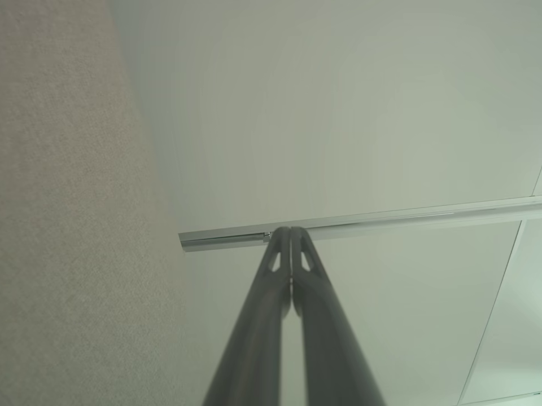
how far away is the spot at <513, 244> from the camera in this shot
Measure in m. Leave out the unit.
0.665
Estimate, in the real 3D scene, the distance from the spot at <522, 165> to the spot at <534, 338>. Measure in m. Leave out the unit.
0.715
How far is the spot at <161, 312> from the spot at <64, 287> (m)? Leave out the unit.
0.146
am i right that the spot at <522, 165> is further from camera than the spot at <64, 287>
Reply YES or NO.
YES
how much further back is the spot at <534, 338> compared to the spot at <214, 43>
Measure in m. Leave out the unit.
0.334
Let me check the distance from the spot at <214, 43> to the spot at <45, 77>. Measure in m. Leave out the unit.
0.357
